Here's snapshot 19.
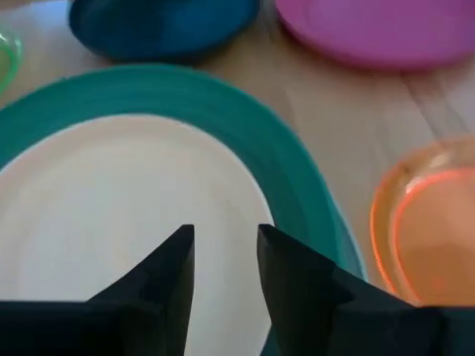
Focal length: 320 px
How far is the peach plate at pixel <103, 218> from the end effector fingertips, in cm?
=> 13.1 centimeters.
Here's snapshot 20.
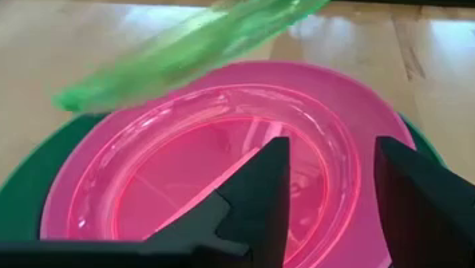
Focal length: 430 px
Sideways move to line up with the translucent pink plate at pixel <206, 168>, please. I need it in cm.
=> Left by 6.1 centimeters.
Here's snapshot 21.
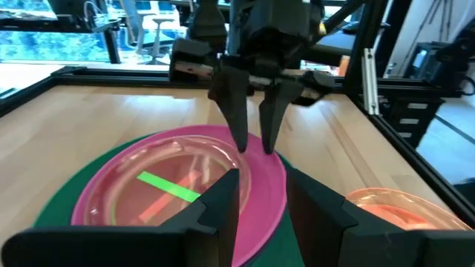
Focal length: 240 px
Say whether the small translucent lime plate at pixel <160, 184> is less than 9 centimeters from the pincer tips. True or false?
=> False.
